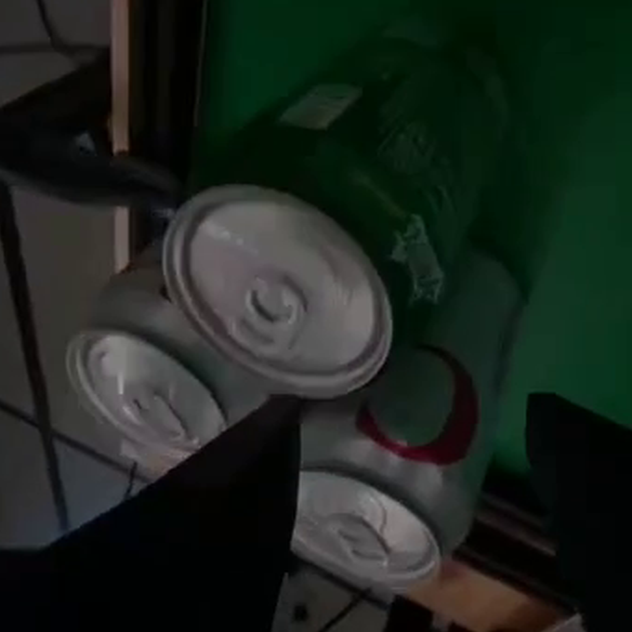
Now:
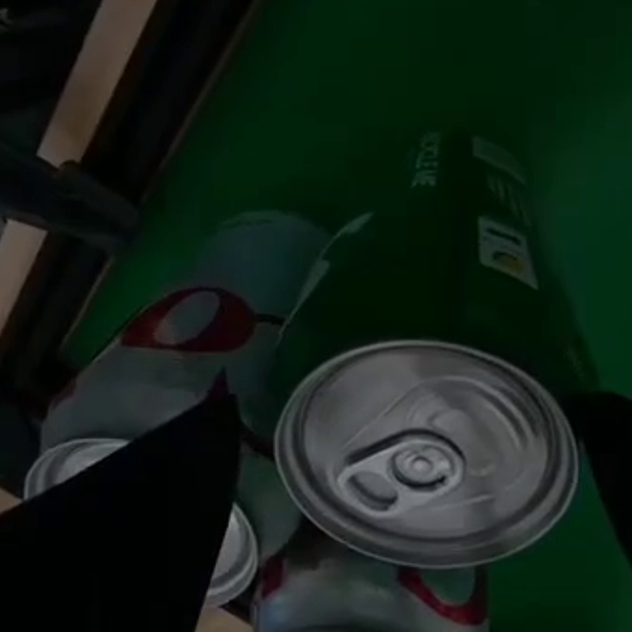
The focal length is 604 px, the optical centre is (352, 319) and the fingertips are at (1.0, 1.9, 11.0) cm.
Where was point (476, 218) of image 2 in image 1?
[317, 85]
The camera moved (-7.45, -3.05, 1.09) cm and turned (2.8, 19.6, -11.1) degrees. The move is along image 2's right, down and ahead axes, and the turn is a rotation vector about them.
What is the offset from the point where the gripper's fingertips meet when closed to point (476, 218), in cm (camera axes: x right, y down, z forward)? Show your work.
In image 1: (317, 85)
Lens distortion: small
With the camera's turn undone = (317, 85) rotated by (-2.8, -19.6, 11.1) degrees = (148, 81)
Disparity in x = 148 − 476 = -328 px
Pixels from centre = 148 − 352 = -204 px
Depth = (focal length × move right − pixels from centre × move ahead) ÷ disparity = (604 × (-7.45) − (-204) × 1.09) ÷ (-328) = (-4499.8 − (-222.36)) ÷ (-328) = -4277.44 ÷ (-328) = 13.0 cm
Right of the camera = (x − centre x) × depth ÷ focal length = (476 − 352) × 13.0 ÷ 604 = 2.7 cm
Down from the camera = (y − centre y) × depth ÷ focal length = (218 − 319) × 13.0 ÷ 604 = -2.2 cm
From the fingertips = (right, down, depth) − fingertips = (2.7, -2.2, 13.0) − (1.0, 1.9, 11.0) = (1.7, -4.1, 2.0) cm
If I closed now, would that point be between the fingertips? no
